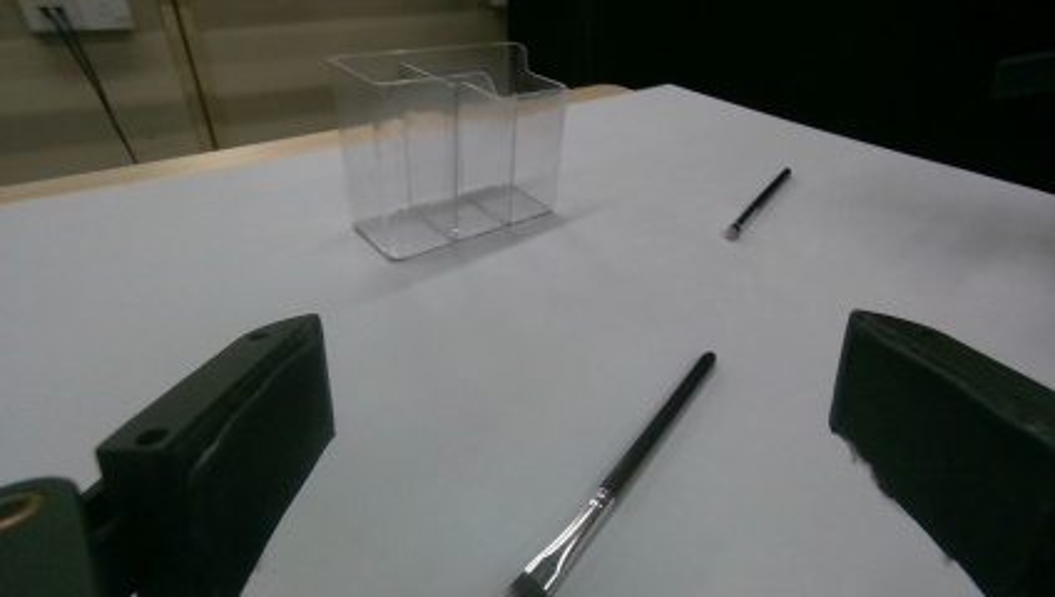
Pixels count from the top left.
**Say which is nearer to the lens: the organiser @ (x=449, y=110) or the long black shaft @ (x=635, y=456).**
The long black shaft is the nearer one.

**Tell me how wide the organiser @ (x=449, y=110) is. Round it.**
Somewhere near 13 cm.

